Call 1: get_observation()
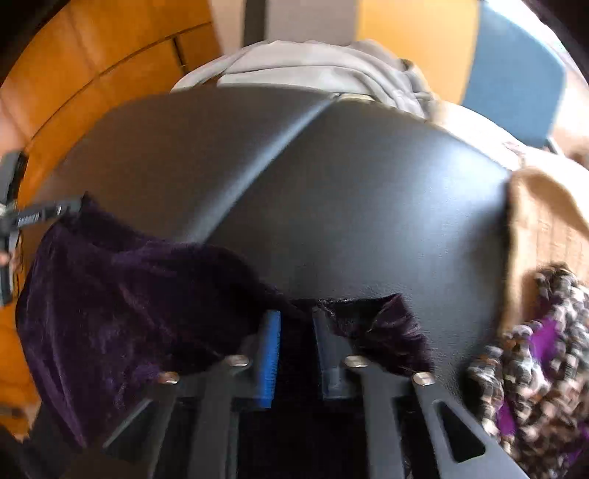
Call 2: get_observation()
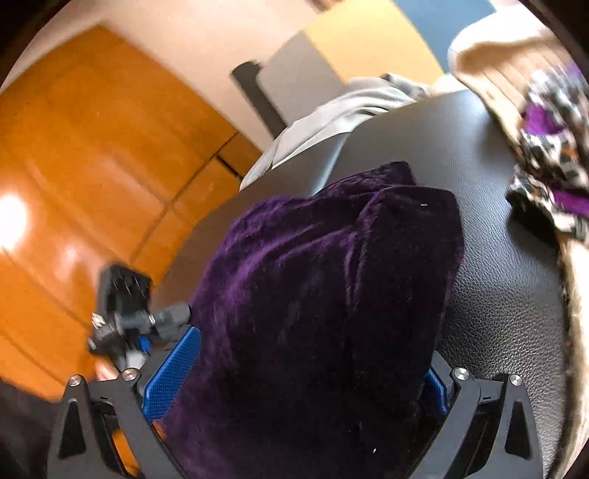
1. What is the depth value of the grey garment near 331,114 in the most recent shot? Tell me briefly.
0.654 metres, roughly.
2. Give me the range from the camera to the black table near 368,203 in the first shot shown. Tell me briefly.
It's 0.178 metres away.
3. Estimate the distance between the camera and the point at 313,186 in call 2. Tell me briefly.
Its depth is about 0.320 metres.
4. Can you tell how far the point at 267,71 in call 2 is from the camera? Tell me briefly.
0.799 metres.
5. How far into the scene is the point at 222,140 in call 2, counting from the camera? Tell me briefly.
Roughly 1.331 metres from the viewpoint.
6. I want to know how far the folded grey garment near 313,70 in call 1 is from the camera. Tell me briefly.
It's 0.429 metres away.
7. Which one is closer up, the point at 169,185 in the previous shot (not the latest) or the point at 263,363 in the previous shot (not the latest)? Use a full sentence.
Pretty sure it's the point at 263,363 in the previous shot (not the latest).
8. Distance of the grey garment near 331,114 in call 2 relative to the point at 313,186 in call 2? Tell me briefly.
I get 0.519 metres.
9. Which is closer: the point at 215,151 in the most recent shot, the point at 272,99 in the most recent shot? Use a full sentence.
The nearer one is the point at 272,99 in the most recent shot.
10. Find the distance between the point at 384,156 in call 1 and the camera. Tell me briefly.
Close to 0.203 metres.
